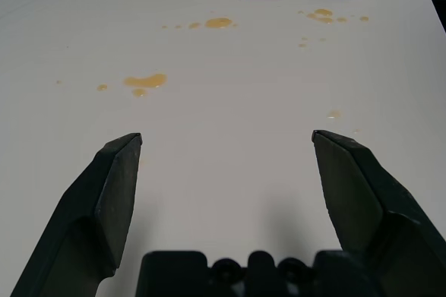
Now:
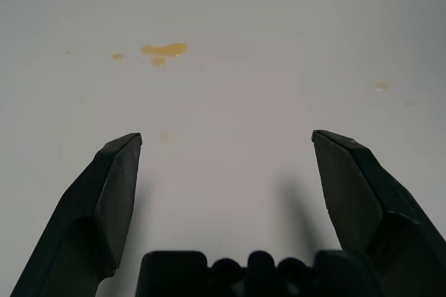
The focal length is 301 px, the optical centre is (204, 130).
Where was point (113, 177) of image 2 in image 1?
on the gripper
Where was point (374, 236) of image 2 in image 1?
on the gripper
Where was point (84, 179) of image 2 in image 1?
on the gripper
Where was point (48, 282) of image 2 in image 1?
on the gripper
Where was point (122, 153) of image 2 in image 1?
on the gripper
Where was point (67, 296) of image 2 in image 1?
on the gripper
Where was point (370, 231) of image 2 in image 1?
on the gripper
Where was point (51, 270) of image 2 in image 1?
on the gripper
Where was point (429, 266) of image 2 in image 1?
on the gripper
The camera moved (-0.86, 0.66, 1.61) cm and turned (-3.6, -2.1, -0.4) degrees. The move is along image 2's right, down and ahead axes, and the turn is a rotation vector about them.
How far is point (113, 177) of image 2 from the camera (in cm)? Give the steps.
Same point in image 1: it moves with the camera, so can't triangulate
Depth by eye ≈ 9.1 cm
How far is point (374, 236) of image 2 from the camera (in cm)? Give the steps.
Same point in image 1: it moves with the camera, so can't triangulate
Depth by eye ≈ 8.1 cm
